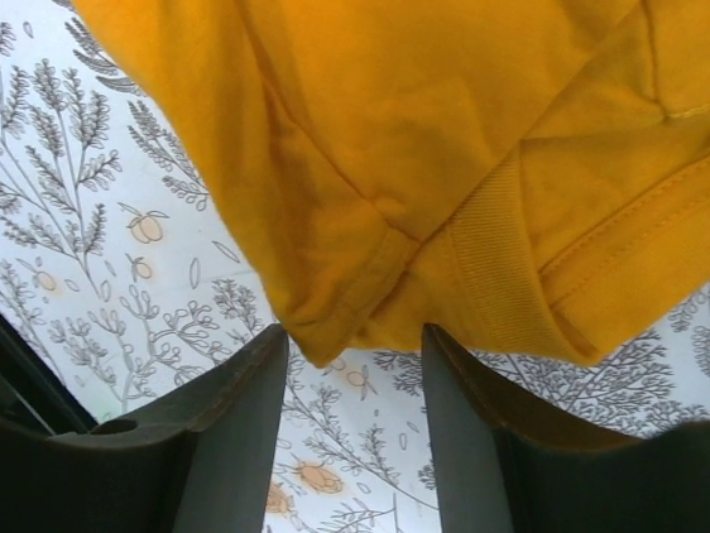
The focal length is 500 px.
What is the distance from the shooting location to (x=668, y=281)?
11.9 cm

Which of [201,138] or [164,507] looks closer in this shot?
[164,507]

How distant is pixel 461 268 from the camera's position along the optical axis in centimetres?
13.2

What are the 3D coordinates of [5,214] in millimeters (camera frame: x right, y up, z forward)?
(-137, 21, 193)

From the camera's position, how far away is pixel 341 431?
198 millimetres

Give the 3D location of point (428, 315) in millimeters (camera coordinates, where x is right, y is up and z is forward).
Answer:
(21, -14, 142)

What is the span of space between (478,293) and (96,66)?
129mm

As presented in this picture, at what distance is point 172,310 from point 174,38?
11.6cm

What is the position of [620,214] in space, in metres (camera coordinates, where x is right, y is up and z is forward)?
(0.062, 0.012, 0.115)

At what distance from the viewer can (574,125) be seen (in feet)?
0.346

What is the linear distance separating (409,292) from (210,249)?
2.86 inches

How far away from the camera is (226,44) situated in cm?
10.5

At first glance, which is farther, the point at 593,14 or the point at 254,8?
the point at 254,8

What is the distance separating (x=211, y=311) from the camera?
0.608 ft

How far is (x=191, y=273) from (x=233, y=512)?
0.107 meters

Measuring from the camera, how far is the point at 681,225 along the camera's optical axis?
4.42 inches

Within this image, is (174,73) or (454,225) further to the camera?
(454,225)

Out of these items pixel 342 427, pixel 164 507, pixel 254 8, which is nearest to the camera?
pixel 164 507

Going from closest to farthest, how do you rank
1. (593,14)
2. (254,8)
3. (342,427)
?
(593,14), (254,8), (342,427)

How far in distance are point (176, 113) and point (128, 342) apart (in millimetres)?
138

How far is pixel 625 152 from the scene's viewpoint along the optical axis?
0.108 metres

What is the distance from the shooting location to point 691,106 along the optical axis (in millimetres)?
96

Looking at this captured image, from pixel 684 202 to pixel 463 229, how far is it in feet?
0.163
